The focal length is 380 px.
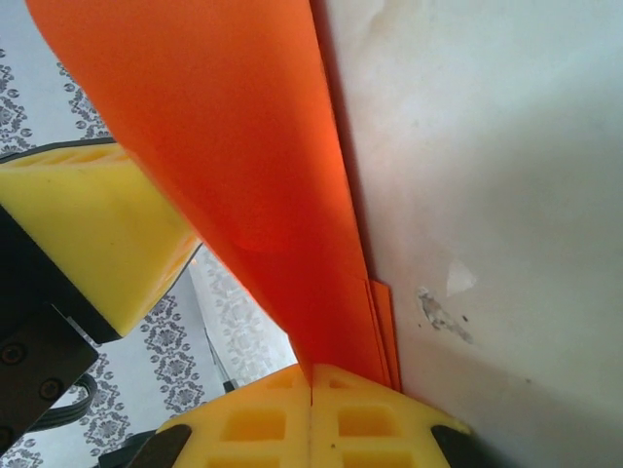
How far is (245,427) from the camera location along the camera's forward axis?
0.233 feet

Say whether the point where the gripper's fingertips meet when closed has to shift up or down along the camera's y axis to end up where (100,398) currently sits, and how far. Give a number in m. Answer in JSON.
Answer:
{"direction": "down", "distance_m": 0.237}

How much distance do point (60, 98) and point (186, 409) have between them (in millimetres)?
560

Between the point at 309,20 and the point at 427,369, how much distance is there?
6.5 centimetres

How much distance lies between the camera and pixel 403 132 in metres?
0.058

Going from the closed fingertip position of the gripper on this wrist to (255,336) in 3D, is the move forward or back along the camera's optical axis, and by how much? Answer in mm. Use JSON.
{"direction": "forward", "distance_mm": 135}

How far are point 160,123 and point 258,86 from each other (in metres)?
0.020

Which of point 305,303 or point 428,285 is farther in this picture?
point 305,303

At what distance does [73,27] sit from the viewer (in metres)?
0.062

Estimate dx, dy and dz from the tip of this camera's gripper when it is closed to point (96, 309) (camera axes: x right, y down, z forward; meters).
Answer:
(-0.057, -0.017, 0.007)

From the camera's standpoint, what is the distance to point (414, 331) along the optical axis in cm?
6.9

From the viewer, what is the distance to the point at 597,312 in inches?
1.52

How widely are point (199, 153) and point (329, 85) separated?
2.8 centimetres

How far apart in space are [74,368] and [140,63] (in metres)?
0.095

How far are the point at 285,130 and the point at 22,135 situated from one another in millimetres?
664

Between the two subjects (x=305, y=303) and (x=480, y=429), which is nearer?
(x=480, y=429)

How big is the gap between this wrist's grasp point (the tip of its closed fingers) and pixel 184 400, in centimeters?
69.7

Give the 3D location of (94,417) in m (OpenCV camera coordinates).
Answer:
(-0.369, 0.305, 0.643)

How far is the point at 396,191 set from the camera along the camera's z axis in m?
0.063

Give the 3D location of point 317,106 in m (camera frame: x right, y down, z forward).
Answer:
(0.001, -0.024, 0.070)

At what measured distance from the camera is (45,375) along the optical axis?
10.9cm

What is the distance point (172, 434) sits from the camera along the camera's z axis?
6.0 cm

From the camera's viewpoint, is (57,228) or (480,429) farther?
(57,228)

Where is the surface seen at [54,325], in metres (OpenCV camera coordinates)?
(-0.078, 0.026, 0.114)

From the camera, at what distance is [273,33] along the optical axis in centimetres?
6.6
